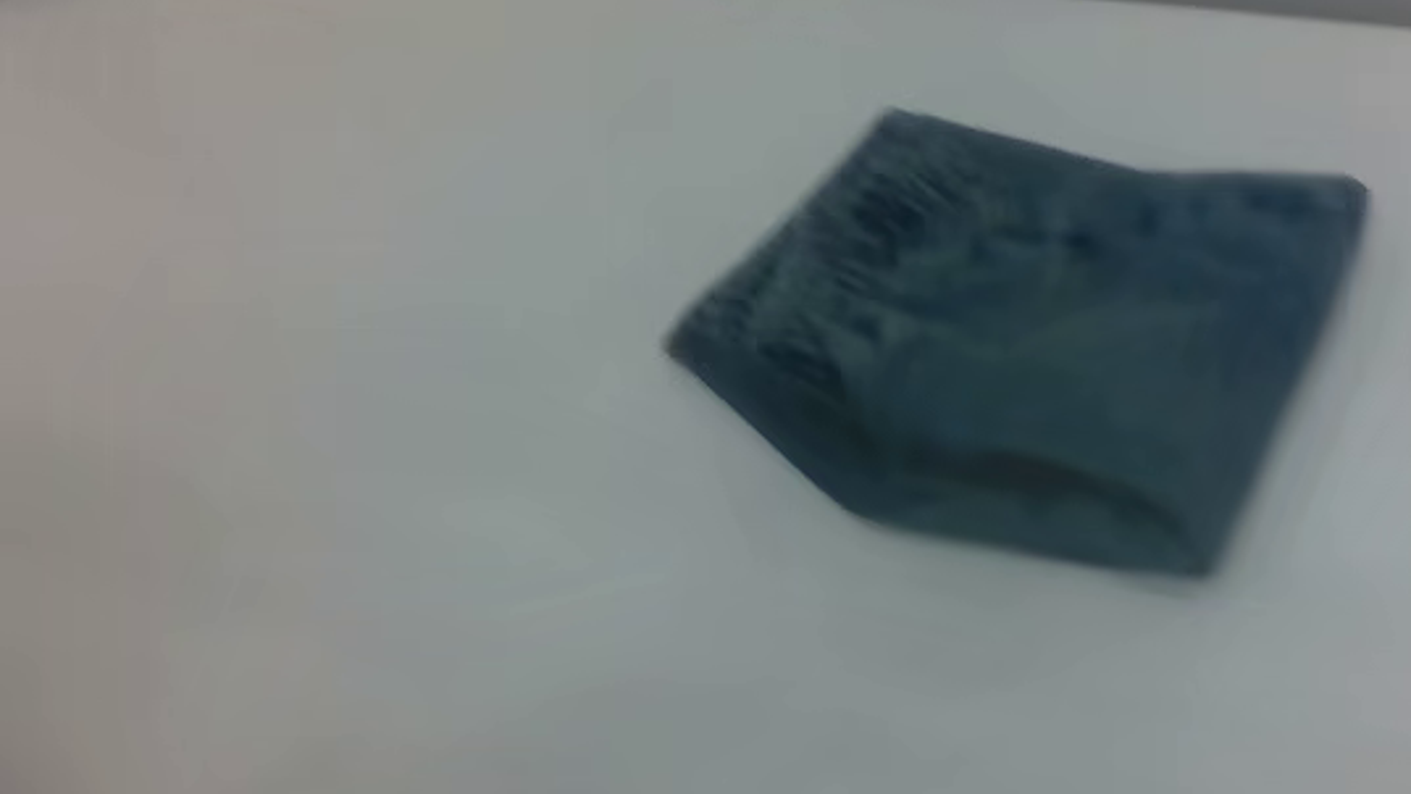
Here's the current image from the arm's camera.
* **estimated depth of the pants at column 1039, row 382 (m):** 0.631
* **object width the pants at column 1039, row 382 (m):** 0.269
